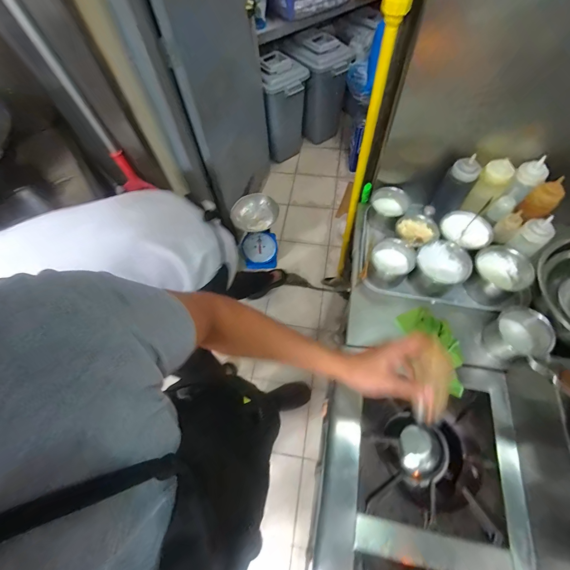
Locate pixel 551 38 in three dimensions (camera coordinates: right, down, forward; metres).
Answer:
(0.540, -0.500, 0.596)

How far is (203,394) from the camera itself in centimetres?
59.4

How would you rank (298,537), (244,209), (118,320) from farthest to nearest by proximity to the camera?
(244,209) → (298,537) → (118,320)

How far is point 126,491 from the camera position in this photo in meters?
0.18

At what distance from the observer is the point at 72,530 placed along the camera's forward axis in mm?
150

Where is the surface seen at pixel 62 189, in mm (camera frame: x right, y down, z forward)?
(-957, -411, 1266)

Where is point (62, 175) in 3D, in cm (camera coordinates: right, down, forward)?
(-94.6, -46.5, 124.9)

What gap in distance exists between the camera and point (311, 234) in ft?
6.19

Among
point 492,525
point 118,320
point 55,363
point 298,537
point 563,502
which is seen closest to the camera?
point 55,363

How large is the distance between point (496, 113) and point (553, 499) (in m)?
0.85

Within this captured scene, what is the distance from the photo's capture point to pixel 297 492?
1.26 meters

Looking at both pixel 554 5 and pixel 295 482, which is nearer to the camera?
pixel 554 5

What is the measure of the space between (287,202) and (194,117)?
80.3cm

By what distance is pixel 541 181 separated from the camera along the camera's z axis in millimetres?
731

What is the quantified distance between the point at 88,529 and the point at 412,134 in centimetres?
98.8

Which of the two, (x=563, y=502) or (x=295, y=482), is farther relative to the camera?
(x=295, y=482)

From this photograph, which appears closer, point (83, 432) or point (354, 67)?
point (83, 432)

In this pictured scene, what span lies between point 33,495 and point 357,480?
65.3 centimetres

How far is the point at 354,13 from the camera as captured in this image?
72.54 inches

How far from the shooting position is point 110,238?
1.788 ft

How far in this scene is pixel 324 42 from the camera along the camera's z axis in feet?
5.98

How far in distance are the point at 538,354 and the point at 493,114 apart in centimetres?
59.6

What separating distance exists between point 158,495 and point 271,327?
0.26 meters
